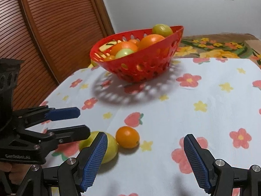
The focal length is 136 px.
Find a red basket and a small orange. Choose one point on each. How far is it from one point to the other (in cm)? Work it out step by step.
Red basket: at (139, 65), depth ≈ 25.7 cm
Small orange: at (127, 136), depth ≈ 17.7 cm
Difference in the image plane ≈ 11.7 cm
Depth difference = 25.7 - 17.7 = 8.0 cm
Total distance = √(difference in the image plane² + depth difference²) = √(11.7² + 8.0²) = 14.2 cm
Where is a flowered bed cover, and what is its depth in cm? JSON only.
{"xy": [226, 50], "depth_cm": 89.7}
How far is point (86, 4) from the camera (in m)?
0.94
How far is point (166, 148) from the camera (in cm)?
17.6
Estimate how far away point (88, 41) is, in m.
1.05
